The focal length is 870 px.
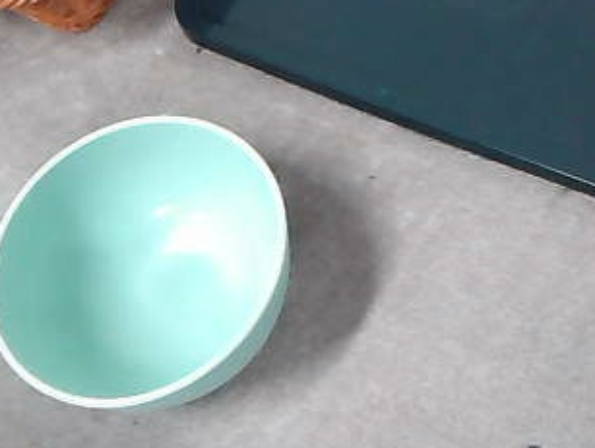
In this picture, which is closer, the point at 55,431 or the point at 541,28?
the point at 55,431

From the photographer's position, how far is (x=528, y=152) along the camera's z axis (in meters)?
0.361

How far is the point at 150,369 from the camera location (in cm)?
35.2

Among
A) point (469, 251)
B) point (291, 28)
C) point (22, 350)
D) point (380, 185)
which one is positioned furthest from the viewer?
point (291, 28)

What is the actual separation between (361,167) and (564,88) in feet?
0.298

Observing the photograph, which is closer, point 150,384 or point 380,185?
point 150,384

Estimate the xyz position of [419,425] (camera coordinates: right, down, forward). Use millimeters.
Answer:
(46, 76, 326)

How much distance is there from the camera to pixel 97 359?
0.352 metres

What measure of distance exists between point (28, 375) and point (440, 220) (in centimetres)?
17.4

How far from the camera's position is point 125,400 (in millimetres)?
286

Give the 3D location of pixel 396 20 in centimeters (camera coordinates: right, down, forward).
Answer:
(4.6, -9.4, 41.1)

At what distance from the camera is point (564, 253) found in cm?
34.3

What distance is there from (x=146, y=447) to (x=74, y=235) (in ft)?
0.305

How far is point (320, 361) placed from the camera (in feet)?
1.140

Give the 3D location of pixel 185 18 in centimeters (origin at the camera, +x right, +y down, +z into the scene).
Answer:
(-5.6, -10.2, 44.1)

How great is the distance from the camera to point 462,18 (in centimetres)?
40.2

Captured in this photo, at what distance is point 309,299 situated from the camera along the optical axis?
1.187 feet

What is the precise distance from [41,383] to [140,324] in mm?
75

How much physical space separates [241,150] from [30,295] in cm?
10.4

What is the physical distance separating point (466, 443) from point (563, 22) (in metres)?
0.189

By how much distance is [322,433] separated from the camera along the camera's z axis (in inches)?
13.14

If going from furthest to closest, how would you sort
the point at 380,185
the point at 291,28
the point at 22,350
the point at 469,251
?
the point at 291,28, the point at 380,185, the point at 469,251, the point at 22,350

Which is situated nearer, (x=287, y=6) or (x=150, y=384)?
(x=150, y=384)
